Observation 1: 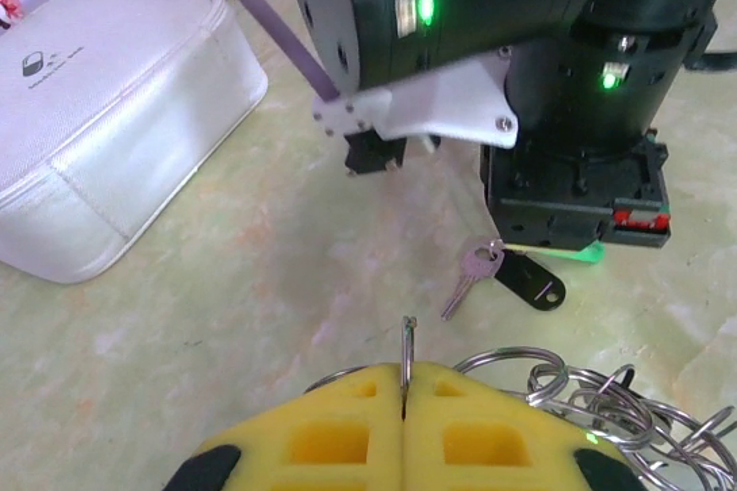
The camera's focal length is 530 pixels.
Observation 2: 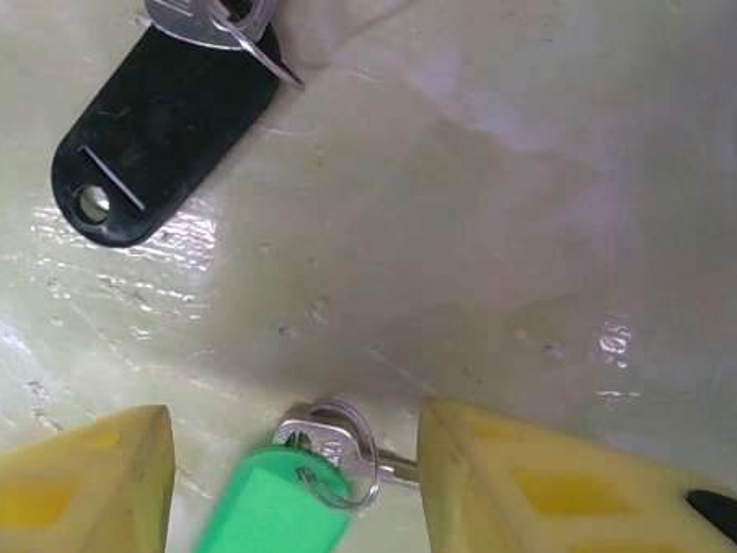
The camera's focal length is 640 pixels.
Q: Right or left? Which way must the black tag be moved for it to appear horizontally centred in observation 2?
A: right
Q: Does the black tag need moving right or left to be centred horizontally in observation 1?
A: left
